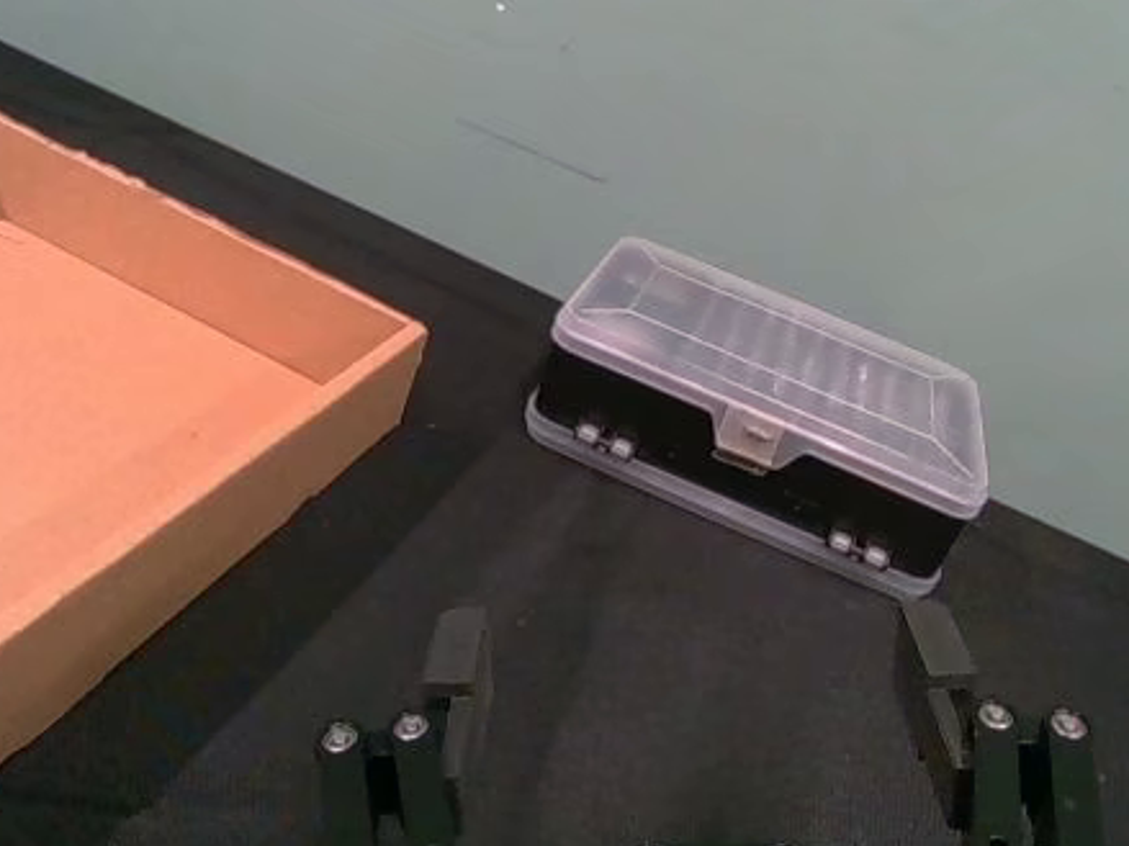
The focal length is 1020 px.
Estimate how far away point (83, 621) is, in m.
0.21
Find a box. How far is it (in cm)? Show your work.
Location: (816, 435)
Edge pixels: (552, 326), (982, 505)
Size in the image = √((982 - 552)² + (505 - 326)²) = 466 px
Actual size ≈ 15.4 cm
Depth = focal length × actual size / size in the image = 1020 × 15.4 / 466 = 33.7 cm
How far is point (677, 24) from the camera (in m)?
0.67
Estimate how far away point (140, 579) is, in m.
0.23
